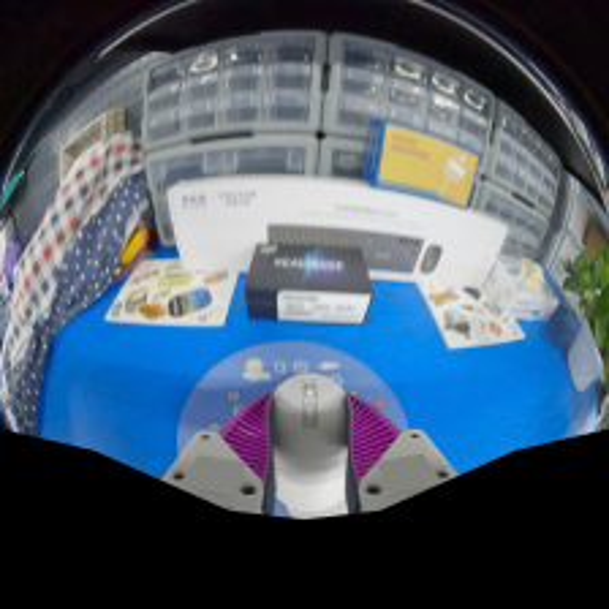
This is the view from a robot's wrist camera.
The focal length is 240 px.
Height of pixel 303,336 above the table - 0.0 centimetres
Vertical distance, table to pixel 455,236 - 9.5 centimetres
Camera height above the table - 21.7 centimetres
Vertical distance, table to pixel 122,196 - 13.5 centimetres
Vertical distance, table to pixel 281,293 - 4.4 centimetres
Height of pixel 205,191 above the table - 12.8 centimetres
